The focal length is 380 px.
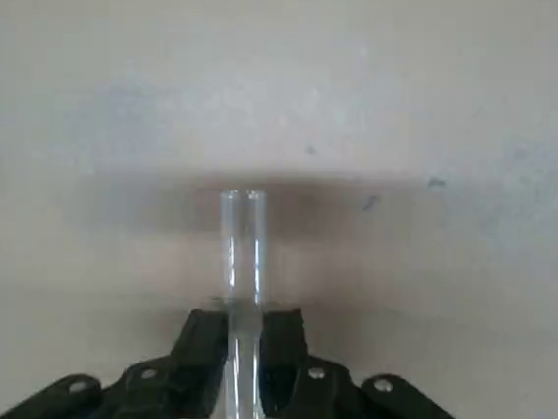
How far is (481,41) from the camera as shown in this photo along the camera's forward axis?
0.572 feet

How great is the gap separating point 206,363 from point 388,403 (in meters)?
0.05

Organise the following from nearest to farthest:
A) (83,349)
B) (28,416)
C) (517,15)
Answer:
(28,416), (517,15), (83,349)

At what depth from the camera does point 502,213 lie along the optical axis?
18.4 centimetres

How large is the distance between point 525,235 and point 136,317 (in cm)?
19.7

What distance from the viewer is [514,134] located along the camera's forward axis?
179mm

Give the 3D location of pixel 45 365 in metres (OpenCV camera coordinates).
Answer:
(-0.124, 0.083, 0.197)

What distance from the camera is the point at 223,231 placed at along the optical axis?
186 millimetres

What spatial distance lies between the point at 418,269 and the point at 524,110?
0.09 meters

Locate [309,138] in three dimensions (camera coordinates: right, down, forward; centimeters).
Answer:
(1.5, -3.4, 18.1)

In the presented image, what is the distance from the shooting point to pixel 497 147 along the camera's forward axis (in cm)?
18.0

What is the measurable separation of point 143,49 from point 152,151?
0.05 metres

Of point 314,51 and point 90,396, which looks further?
point 314,51

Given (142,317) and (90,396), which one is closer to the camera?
(90,396)

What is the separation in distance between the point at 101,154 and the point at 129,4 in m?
0.07

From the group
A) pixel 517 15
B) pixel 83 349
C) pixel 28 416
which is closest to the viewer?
pixel 28 416

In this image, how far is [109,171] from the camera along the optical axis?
0.18m

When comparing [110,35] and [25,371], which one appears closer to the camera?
[110,35]

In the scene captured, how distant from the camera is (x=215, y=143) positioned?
18.1cm

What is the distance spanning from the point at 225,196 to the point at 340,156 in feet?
0.19

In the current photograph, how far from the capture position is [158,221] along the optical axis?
7.34 inches

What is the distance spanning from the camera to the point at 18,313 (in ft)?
0.63

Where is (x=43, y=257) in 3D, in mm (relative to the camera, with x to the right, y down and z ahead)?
(-120, 24, 189)
